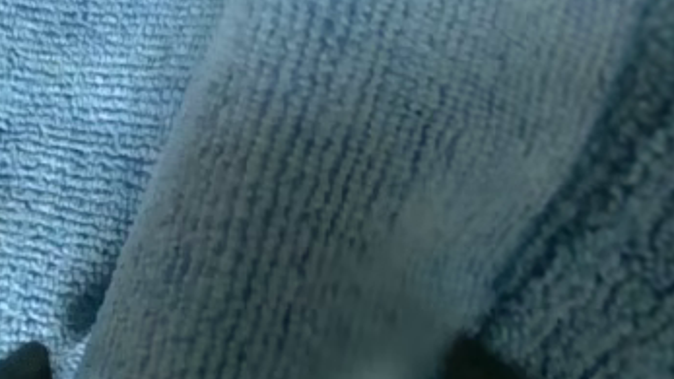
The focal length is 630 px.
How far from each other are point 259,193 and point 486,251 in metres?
0.03

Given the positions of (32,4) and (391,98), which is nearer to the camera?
(391,98)

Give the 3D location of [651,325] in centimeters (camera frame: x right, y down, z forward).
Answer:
(4.2, 1.8, 9.4)

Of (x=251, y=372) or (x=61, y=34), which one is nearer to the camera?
(x=251, y=372)

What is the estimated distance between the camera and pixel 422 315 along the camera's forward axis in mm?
91

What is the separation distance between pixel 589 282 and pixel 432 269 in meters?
0.02

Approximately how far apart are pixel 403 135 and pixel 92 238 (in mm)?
58

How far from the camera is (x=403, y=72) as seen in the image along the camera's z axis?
0.08m

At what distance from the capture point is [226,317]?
0.08m

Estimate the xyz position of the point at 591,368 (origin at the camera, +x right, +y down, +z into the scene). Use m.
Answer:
(0.035, 0.025, 0.095)

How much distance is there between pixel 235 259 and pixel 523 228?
0.04 m

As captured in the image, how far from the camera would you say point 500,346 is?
0.10m

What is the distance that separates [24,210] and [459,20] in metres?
0.08

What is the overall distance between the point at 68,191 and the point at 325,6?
5.7cm

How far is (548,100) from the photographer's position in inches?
3.51

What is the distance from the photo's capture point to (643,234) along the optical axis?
3.66 inches

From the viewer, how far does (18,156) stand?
10.8 centimetres

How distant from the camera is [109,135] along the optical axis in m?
0.11

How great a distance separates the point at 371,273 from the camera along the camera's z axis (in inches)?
3.43

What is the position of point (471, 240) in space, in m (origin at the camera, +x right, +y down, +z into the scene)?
(0.018, 0.007, 0.091)
